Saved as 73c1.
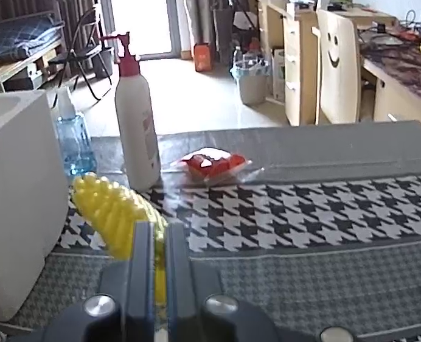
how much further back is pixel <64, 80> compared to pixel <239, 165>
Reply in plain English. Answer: By about 287cm.
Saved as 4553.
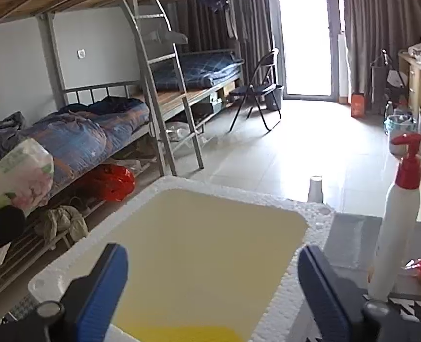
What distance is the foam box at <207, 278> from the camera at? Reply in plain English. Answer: I'd say 30cm.
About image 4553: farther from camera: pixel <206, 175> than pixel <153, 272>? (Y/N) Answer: Y
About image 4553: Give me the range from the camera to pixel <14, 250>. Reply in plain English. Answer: It's 143cm away.
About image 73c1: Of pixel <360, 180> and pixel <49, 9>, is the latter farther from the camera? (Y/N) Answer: Y
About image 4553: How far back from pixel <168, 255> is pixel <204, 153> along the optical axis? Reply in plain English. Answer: 231cm farther.
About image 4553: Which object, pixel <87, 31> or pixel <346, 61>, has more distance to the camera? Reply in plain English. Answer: Pixel <346, 61> is farther.
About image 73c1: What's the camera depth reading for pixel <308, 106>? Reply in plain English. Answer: About 194cm.
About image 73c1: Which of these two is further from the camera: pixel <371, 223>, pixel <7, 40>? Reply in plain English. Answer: Farther: pixel <7, 40>
